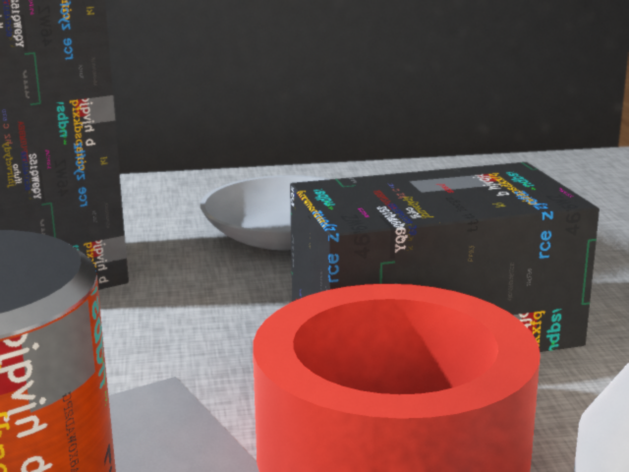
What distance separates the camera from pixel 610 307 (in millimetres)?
509

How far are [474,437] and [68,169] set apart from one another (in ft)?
0.880

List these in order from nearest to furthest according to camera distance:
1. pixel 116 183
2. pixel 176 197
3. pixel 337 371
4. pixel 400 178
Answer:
1. pixel 337 371
2. pixel 400 178
3. pixel 116 183
4. pixel 176 197

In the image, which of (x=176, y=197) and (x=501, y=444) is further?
(x=176, y=197)

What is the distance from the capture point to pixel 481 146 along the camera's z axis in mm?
820

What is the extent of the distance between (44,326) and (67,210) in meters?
0.260

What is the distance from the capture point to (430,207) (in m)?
0.444

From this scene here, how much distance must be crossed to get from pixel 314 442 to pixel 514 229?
0.152 metres

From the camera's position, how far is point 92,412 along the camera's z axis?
283 mm

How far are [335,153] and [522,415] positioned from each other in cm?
47.9

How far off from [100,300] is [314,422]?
0.730 feet

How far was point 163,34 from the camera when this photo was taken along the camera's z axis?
74.8cm

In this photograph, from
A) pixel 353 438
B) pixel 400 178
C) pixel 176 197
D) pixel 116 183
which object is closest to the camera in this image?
pixel 353 438

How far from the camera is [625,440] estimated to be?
23.9cm

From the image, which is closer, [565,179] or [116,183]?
[116,183]

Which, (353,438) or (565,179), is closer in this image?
(353,438)

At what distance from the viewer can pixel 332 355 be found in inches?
16.00

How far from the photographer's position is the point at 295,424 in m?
0.339

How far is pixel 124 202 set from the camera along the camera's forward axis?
2.188 feet

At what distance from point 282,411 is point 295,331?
4.4cm

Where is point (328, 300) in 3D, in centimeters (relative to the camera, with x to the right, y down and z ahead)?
(0.6, 2.6, 40.5)

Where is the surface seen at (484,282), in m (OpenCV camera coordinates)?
(0.076, 0.021, 0.442)

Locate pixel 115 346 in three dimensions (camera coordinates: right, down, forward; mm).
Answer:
(-95, 53, 473)
